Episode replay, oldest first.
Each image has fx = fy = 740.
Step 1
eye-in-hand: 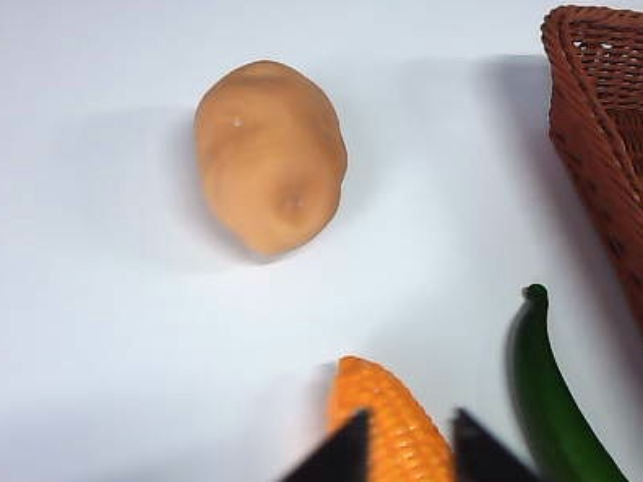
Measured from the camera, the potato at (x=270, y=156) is 29.9 centimetres away.
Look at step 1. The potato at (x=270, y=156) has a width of 6.4 centimetres.
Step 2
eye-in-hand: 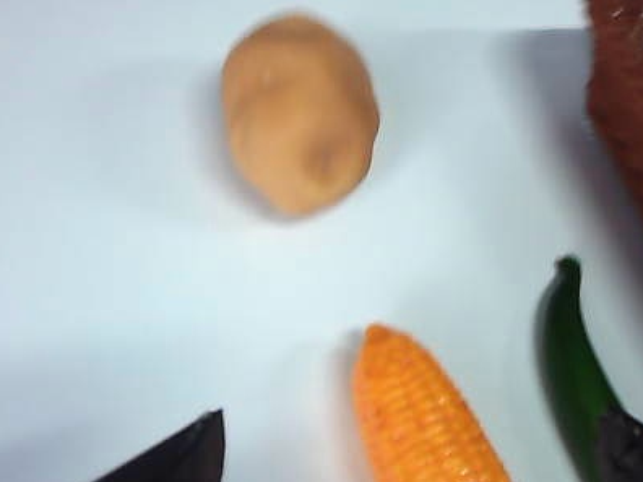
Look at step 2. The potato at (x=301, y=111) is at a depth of 28.3 centimetres.
